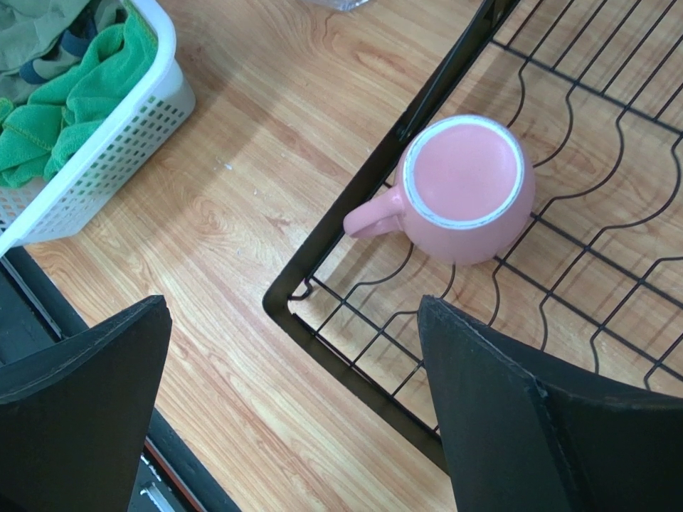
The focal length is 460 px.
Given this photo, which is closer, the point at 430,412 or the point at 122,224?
the point at 430,412

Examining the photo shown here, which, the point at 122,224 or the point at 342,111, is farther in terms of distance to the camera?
the point at 122,224

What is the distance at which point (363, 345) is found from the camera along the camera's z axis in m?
0.362

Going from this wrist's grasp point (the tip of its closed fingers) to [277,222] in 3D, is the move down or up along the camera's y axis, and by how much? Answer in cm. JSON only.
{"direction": "up", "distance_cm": 4.6}

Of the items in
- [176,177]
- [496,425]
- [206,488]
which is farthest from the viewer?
[176,177]

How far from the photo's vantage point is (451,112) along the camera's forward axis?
367 millimetres

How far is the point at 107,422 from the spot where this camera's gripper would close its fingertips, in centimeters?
6.6

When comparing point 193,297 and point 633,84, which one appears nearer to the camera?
point 633,84

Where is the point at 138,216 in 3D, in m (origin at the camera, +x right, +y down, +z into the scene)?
(-0.198, -0.038, 0.428)

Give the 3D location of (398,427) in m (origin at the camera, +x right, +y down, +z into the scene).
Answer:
(0.035, 0.106, 0.287)

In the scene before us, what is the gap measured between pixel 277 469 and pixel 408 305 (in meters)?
0.172

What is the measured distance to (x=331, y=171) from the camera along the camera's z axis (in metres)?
0.386

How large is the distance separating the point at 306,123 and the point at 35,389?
1.158ft

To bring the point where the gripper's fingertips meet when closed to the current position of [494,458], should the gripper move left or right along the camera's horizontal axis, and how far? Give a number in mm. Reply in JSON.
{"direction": "right", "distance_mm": 47}

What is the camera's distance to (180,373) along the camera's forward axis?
401 mm

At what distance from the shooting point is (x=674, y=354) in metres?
0.317

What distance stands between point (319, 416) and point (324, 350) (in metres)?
0.069

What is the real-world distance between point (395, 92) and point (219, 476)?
0.353 metres

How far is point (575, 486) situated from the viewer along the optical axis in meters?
0.069

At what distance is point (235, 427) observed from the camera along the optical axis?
0.383 meters

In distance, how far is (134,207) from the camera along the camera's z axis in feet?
1.412

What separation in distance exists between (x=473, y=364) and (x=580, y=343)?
0.265 metres

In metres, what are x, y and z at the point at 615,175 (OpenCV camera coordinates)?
(0.188, -0.056, 0.336)

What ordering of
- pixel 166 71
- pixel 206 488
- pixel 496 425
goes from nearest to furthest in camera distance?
1. pixel 496 425
2. pixel 166 71
3. pixel 206 488

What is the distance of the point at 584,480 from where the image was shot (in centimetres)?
6.7

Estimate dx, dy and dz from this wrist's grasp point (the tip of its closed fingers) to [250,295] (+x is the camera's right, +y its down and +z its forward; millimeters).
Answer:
(-63, 18, 244)

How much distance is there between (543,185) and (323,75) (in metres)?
0.200
